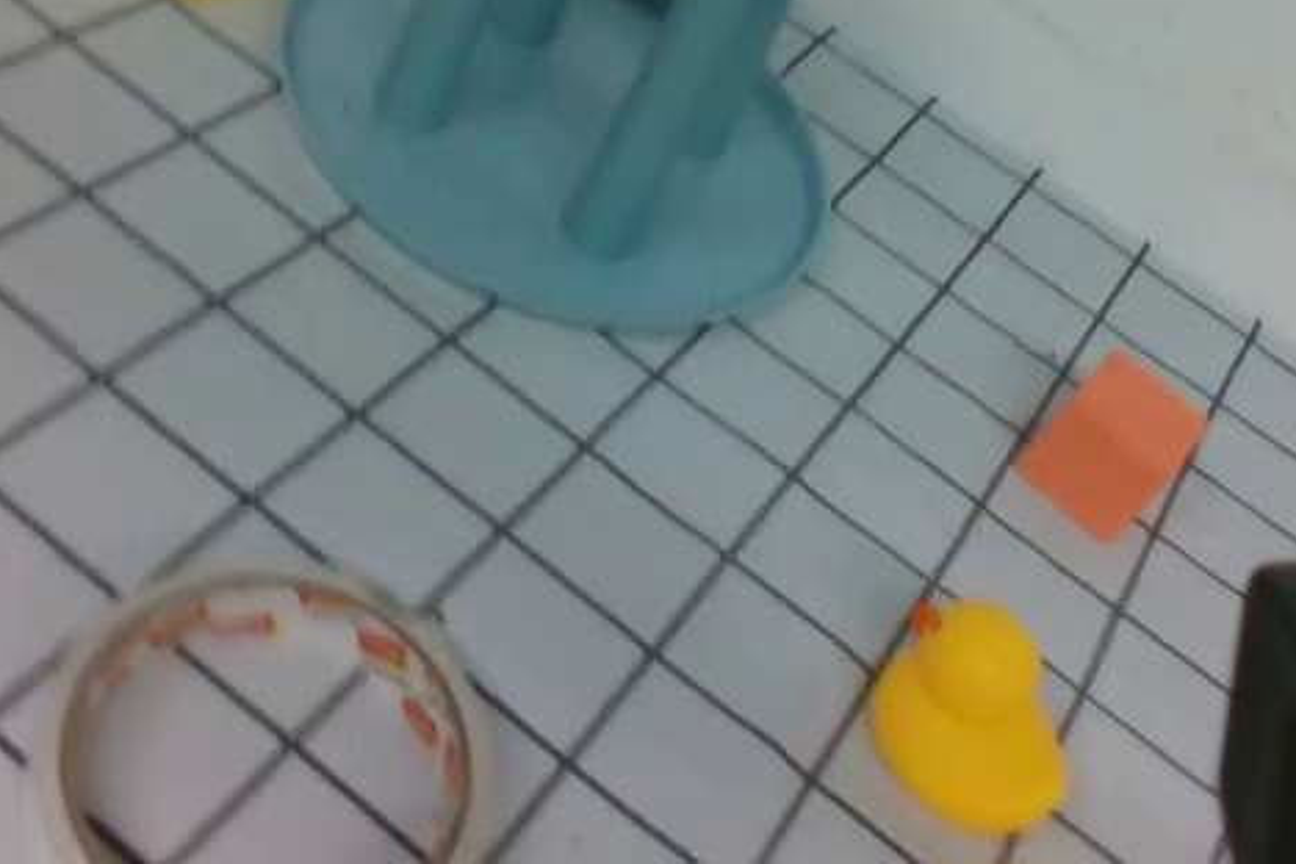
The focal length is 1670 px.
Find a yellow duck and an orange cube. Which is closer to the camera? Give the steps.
Yellow duck: pixel (959, 718), depth ≈ 40.1 cm
Orange cube: pixel (1125, 433), depth ≈ 48.3 cm
Comparison: 40.1 < 48.3
Answer: yellow duck
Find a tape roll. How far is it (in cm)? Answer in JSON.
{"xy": [339, 613], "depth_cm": 36.8}
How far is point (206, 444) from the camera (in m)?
0.402
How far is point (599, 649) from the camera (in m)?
0.404
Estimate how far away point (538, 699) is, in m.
0.388
